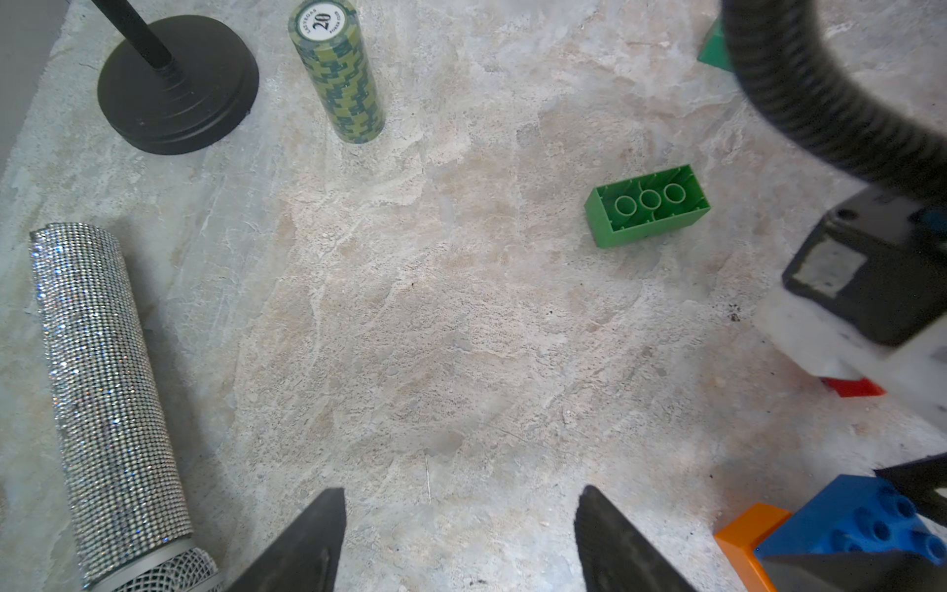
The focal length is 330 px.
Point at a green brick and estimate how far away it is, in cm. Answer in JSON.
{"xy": [636, 208], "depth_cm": 20.3}
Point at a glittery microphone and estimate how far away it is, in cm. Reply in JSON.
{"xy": [136, 549], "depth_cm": 14.1}
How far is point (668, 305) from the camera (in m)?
0.204
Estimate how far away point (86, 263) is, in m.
0.189
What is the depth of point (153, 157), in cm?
24.4
